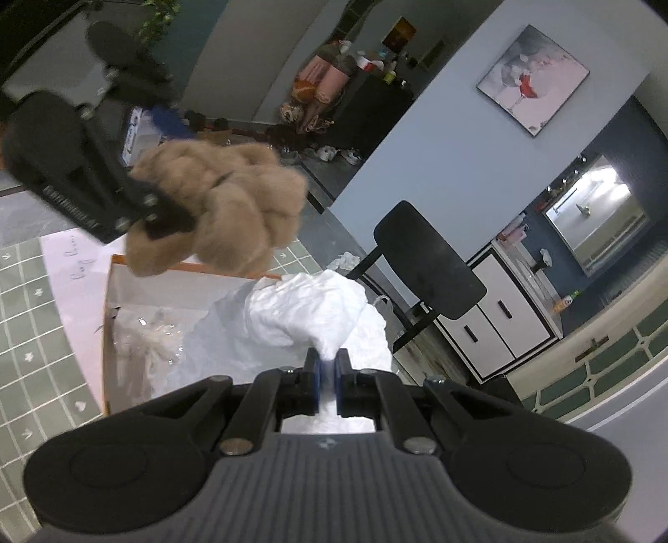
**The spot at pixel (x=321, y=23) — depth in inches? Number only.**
73.8

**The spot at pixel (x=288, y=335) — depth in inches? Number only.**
5.4

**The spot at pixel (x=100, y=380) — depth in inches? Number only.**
12.7

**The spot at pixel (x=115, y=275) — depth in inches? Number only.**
13.5

